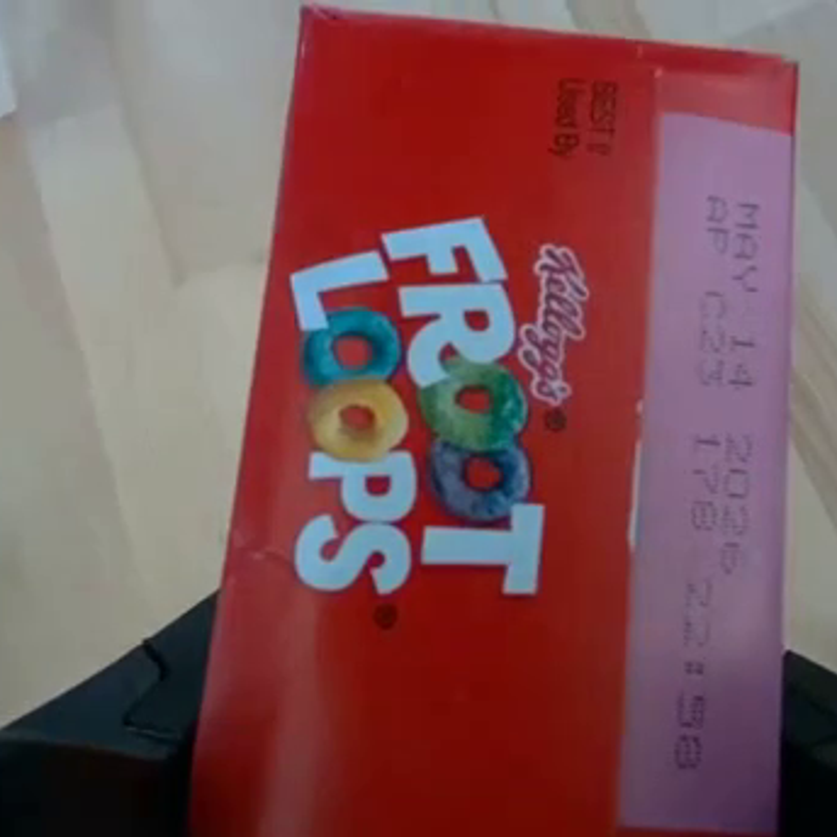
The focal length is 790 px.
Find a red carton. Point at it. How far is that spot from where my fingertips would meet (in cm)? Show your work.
Where the fingertips would meet: at (433, 583), depth ≈ 11.0 cm
Red carton: at (490, 709), depth ≈ 5.4 cm
Forward = object depth − fingertip depth = 5.4 − 11.0 = -5.6 cm
Right of the fingertips ≈ -0.1 cm
Down from the fingertips ≈ -0.1 cm
Total distance = √(forward² + right² + down²) = √((-5.6)² + (-0.1)² + (-0.1)²) = 5.6 cm
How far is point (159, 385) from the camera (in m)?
0.313
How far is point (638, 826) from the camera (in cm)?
5.4
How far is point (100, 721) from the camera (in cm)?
6.0
